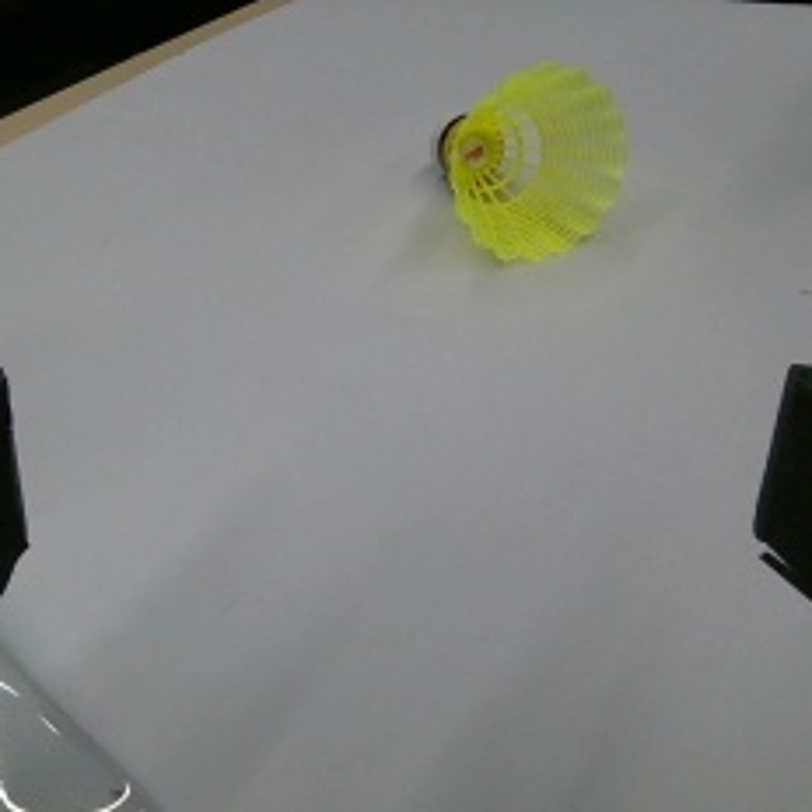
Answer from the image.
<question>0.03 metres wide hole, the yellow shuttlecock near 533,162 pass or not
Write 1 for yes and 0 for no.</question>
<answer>0</answer>
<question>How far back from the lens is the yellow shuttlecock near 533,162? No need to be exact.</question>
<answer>28 centimetres.</answer>
